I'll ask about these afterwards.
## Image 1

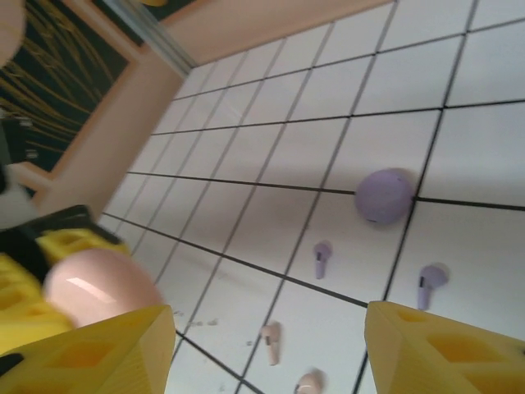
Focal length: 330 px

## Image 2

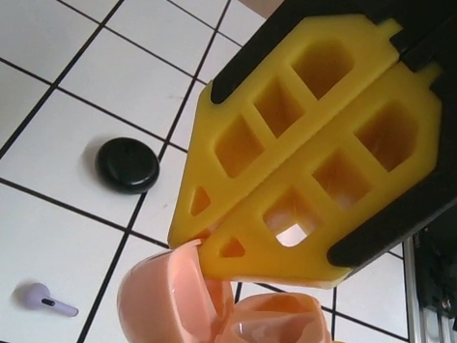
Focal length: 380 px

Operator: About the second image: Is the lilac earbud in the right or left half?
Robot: left
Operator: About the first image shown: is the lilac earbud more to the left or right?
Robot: right
